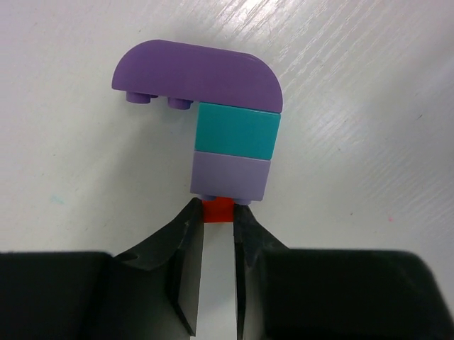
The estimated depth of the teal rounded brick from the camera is 107 millimeters.
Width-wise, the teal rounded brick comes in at 19 millimeters.
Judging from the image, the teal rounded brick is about 31 millimeters long.
